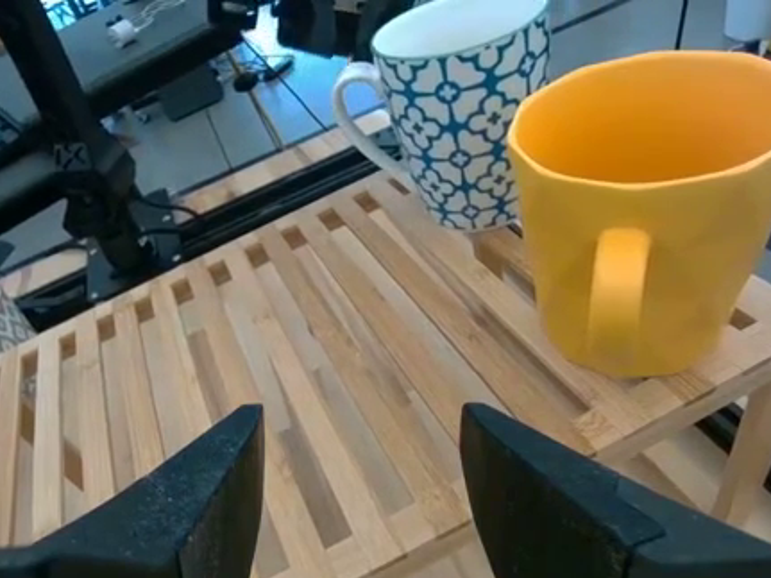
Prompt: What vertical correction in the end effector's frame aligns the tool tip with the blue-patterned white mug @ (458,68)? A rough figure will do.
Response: 7 cm up

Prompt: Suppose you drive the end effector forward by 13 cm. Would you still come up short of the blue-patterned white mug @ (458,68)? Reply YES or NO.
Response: YES

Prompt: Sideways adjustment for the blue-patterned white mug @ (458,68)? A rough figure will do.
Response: 5 cm right

